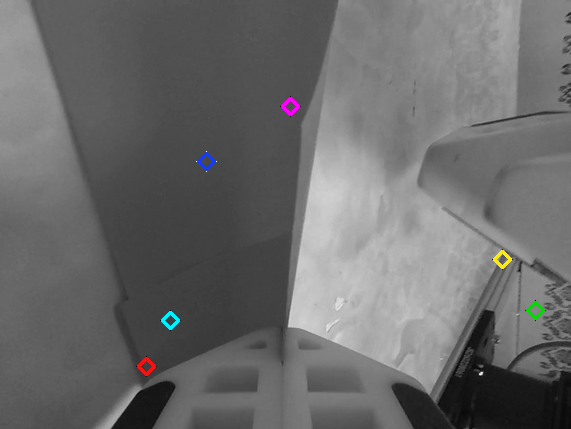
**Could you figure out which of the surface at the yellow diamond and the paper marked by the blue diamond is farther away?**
The surface at the yellow diamond.

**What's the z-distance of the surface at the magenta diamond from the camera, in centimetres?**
About 10.9 cm.

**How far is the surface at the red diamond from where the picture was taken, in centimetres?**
About 9.1 cm.

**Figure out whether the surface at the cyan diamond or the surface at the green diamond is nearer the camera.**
The surface at the cyan diamond.

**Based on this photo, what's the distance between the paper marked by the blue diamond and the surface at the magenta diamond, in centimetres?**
About 3.3 cm.

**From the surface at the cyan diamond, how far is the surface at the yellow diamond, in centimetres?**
About 48.1 cm.

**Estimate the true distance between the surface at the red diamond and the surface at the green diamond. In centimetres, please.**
About 66.7 cm.

